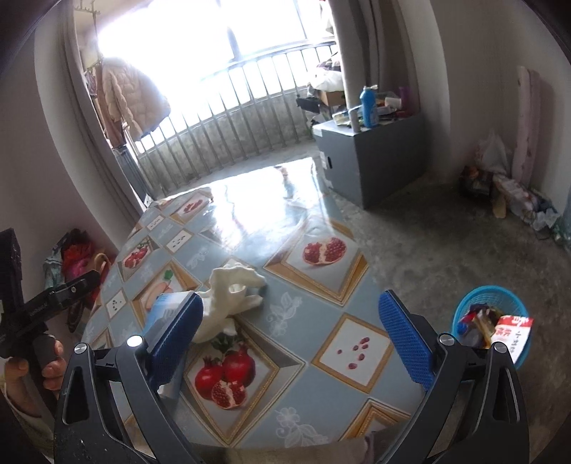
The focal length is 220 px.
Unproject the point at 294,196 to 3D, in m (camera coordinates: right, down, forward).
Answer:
(0.005, -0.075, 0.428)

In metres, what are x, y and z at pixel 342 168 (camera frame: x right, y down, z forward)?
(0.248, -0.325, 1.035)

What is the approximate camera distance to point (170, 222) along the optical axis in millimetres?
517

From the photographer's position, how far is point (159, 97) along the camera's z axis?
53.51 inches

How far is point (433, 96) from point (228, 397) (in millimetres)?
1408

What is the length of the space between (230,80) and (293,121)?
2.572 ft

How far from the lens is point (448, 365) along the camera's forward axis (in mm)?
49

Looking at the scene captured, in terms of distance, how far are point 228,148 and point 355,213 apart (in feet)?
5.470

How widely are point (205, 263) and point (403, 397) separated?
341 millimetres

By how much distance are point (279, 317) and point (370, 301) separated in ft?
0.347

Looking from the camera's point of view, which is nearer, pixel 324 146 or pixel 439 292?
pixel 439 292

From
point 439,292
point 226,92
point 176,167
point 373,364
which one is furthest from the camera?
point 176,167

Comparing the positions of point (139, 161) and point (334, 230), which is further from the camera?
point (139, 161)

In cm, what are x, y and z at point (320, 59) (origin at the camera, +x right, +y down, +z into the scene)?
(27.2, -170.6, 162.6)

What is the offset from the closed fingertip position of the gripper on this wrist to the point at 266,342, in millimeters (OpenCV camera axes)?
(-30, 83, 91)

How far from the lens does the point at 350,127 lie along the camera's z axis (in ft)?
2.982

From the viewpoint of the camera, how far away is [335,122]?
0.972 metres

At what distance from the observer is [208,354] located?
0.222m

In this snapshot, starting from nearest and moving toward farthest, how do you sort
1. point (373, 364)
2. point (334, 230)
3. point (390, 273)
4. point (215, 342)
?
point (373, 364), point (215, 342), point (334, 230), point (390, 273)

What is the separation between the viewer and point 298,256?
30.5 centimetres

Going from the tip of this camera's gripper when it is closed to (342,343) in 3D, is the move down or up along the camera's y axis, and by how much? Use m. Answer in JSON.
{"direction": "down", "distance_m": 0.073}

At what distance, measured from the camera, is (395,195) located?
106.0 centimetres

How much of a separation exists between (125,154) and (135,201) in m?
0.579

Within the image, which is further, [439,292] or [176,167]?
[176,167]

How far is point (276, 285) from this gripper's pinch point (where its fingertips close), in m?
0.155

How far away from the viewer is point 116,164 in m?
0.954

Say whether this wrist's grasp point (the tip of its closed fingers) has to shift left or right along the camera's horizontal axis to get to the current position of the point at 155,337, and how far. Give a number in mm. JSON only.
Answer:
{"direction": "left", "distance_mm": 56}
